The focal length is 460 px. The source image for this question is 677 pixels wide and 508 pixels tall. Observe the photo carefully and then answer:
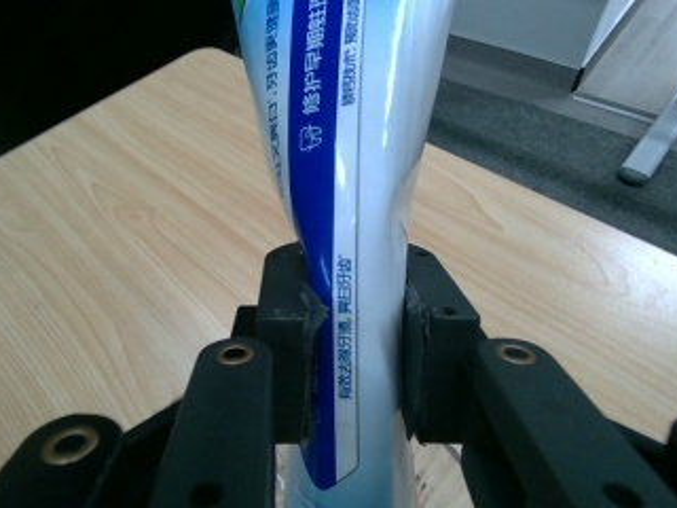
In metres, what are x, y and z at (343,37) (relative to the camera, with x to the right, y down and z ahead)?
(0.001, -0.035, 0.074)

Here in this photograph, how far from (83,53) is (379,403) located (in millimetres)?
621

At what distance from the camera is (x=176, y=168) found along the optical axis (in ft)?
1.21

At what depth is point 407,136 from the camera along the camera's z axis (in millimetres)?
81

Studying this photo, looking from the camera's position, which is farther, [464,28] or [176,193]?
[464,28]

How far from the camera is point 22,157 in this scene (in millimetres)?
386

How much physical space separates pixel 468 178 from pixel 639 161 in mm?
1064

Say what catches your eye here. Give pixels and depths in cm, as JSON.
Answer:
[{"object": "glossy blue-and-white toothpaste tube", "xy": [356, 159], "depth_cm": 7.8}]

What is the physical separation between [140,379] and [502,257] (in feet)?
0.77

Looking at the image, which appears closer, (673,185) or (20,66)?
(20,66)

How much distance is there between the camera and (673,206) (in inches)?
44.58

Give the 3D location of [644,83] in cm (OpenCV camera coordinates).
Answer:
(89.5, -50.1, 140.7)

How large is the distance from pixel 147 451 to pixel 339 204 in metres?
0.05

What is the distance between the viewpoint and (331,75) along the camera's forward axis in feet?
0.25

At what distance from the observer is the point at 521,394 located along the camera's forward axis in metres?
0.06

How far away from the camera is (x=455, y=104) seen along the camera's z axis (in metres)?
1.41

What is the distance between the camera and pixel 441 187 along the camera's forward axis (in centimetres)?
34.6

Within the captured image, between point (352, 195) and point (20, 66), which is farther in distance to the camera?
point (20, 66)
